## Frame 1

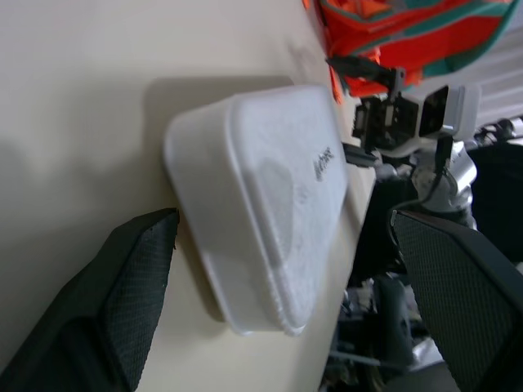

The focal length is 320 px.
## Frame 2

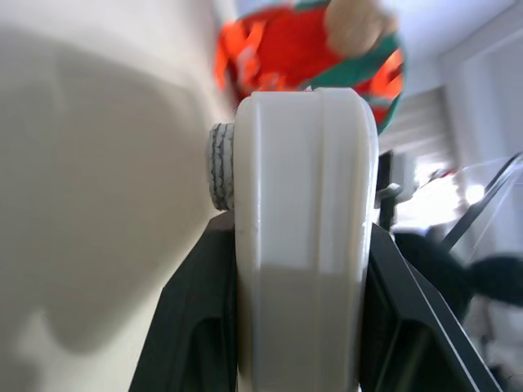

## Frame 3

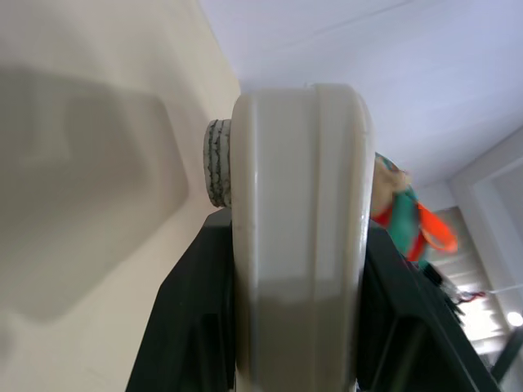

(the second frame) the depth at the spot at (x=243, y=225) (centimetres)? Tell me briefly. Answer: Looks like 6.2 cm.
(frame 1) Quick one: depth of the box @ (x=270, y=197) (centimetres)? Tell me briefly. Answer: Looks like 9.5 cm.
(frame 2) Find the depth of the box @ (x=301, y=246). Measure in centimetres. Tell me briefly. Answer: Maybe 6.0 cm.
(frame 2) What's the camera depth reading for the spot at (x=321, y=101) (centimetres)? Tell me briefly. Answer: Somewhere near 6.2 cm.
